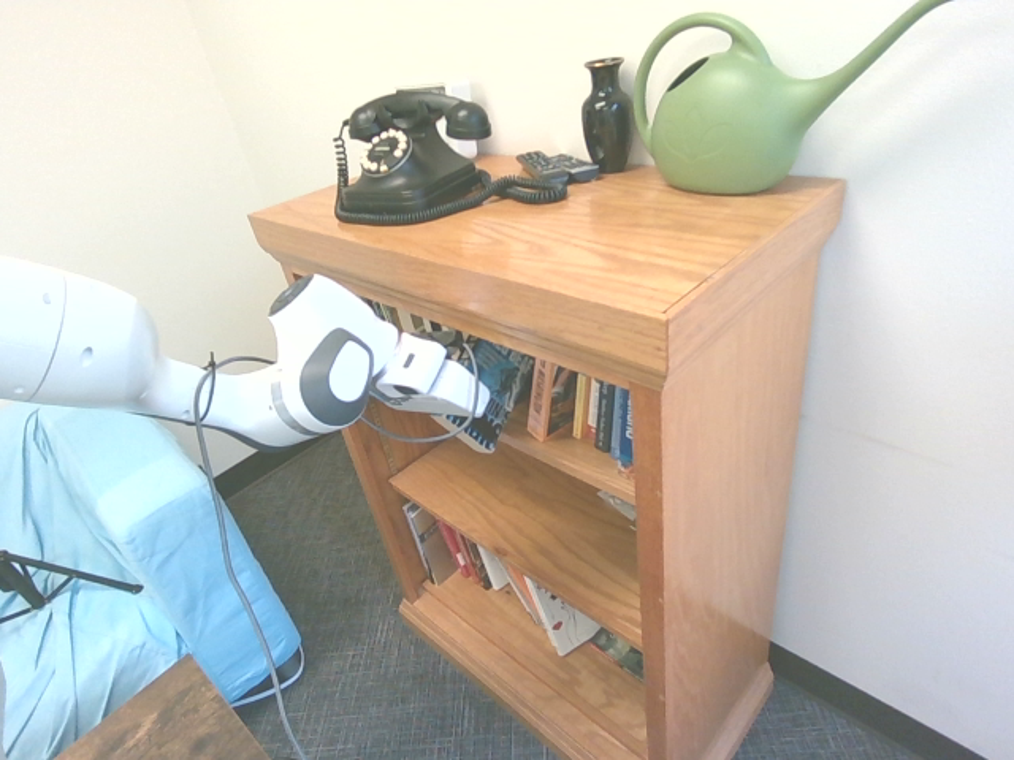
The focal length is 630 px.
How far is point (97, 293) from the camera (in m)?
0.496
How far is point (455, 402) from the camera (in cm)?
74.4
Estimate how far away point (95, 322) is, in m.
0.486
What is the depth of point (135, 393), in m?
0.536
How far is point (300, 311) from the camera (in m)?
0.672
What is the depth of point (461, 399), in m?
0.747
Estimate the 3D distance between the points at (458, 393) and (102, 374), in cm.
36.2
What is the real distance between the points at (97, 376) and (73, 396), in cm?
2.8
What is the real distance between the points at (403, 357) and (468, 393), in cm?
8.9
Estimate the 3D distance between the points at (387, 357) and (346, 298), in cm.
8.3
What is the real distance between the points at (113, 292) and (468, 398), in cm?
37.7
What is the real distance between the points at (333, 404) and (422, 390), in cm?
11.1
